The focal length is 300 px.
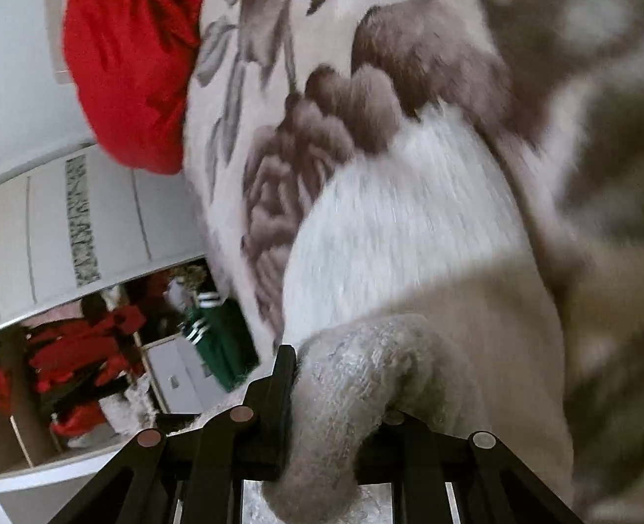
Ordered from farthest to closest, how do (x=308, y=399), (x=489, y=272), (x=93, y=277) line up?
(x=93, y=277), (x=489, y=272), (x=308, y=399)

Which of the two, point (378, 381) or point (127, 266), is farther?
point (127, 266)

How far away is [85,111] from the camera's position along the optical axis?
0.61 metres

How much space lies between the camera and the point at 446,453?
2.64 inches

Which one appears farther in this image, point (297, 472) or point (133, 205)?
point (133, 205)

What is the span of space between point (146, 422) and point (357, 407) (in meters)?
1.82

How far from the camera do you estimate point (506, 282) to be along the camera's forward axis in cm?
12.4

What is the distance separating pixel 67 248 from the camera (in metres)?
1.04

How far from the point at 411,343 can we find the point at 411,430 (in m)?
0.03

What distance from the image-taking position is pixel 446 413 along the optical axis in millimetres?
87

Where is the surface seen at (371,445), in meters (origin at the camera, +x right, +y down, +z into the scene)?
(0.014, 0.051, 0.073)

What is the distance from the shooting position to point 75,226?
3.571ft

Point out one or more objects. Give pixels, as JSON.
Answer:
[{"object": "garment", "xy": [397, 250]}]

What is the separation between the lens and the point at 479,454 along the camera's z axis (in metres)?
0.06

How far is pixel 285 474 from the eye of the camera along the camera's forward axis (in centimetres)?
6.3

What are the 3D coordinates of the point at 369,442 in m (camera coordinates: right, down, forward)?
(0.014, 0.051, 0.074)

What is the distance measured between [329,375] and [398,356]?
2.2 centimetres
